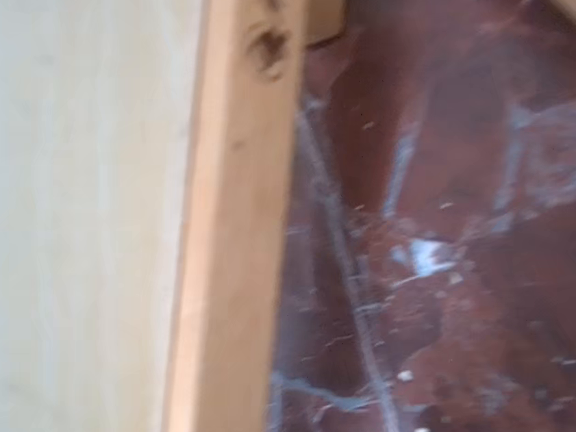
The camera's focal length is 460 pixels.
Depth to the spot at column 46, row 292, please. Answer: 8.3 centimetres
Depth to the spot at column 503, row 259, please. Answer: 12.1 centimetres
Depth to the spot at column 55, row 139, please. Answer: 8.6 centimetres
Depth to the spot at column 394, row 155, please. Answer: 14.1 centimetres
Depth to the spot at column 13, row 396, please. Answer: 8.1 centimetres
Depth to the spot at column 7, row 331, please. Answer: 8.1 centimetres
